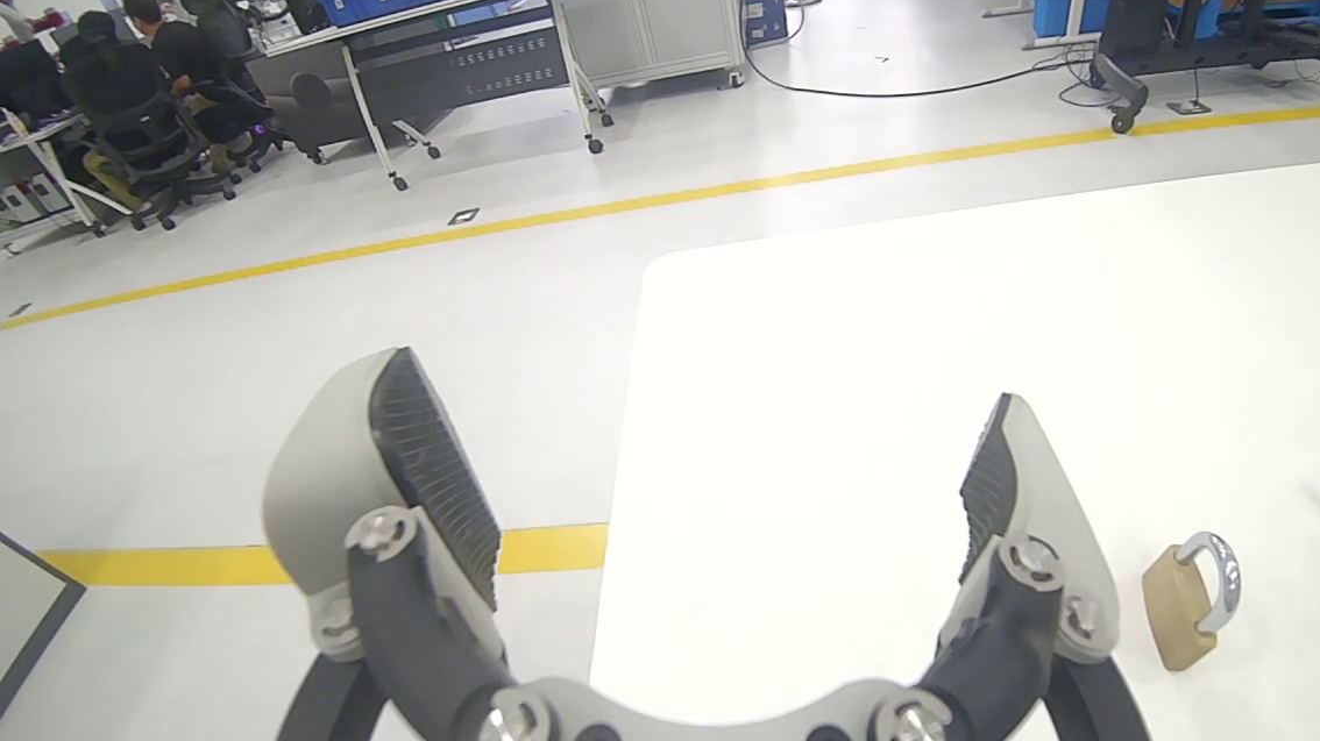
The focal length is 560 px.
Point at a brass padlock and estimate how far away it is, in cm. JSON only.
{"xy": [1186, 603], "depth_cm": 23.6}
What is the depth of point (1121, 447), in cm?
31.6
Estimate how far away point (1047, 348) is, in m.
0.38
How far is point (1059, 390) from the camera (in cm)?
35.1
